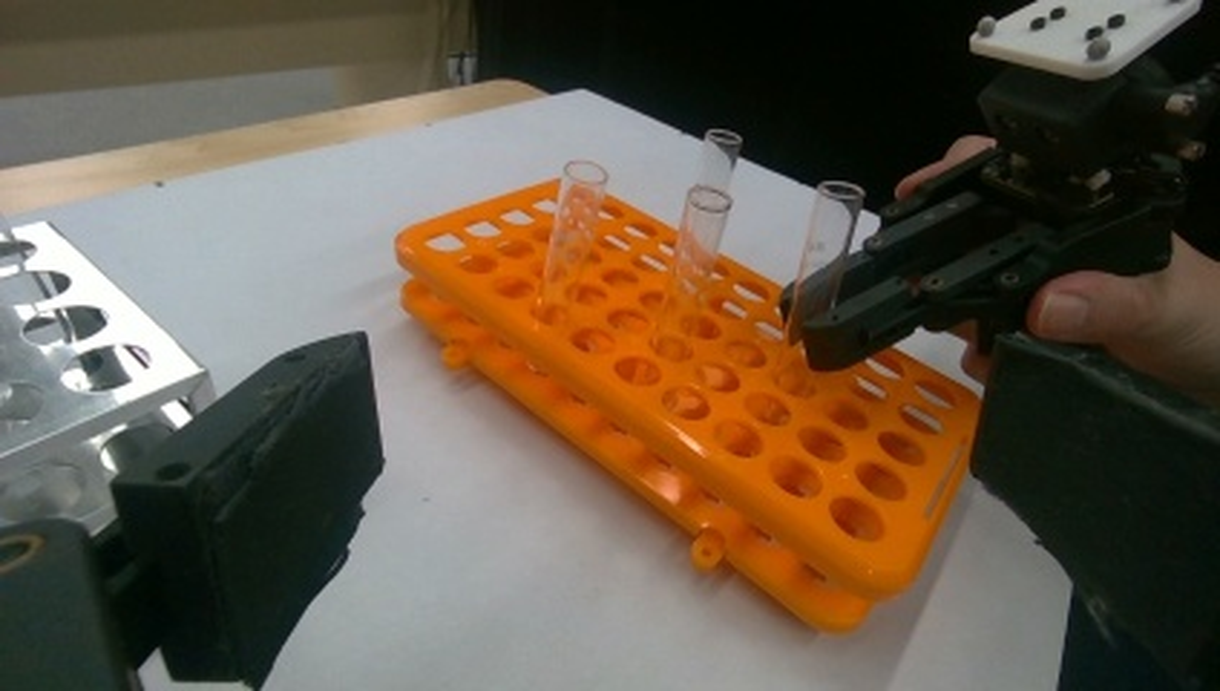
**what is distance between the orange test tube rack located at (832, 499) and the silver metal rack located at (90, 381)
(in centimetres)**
about 21.3 cm

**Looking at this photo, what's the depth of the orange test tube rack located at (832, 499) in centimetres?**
about 20.1 cm

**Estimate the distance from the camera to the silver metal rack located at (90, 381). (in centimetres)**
about 15.8 cm

